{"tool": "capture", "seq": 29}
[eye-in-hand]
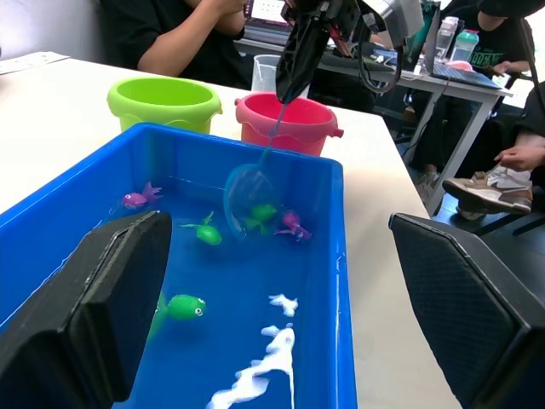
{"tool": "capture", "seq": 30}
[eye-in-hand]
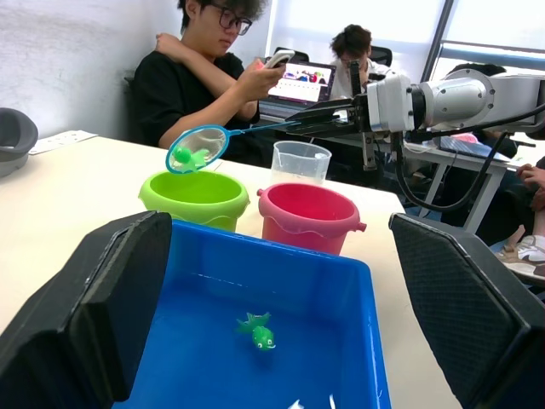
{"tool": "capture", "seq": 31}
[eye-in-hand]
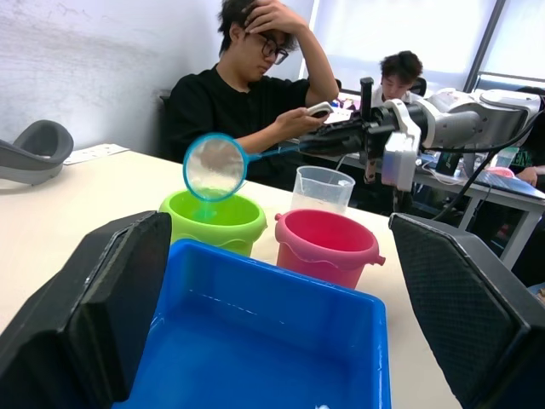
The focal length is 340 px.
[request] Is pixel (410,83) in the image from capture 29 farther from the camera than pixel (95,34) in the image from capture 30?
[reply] Yes
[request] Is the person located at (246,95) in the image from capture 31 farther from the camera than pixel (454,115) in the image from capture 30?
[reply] Yes
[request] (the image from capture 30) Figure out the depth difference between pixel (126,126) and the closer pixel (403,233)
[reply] 87.9 cm
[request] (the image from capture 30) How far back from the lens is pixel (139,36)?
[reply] 93.8 cm
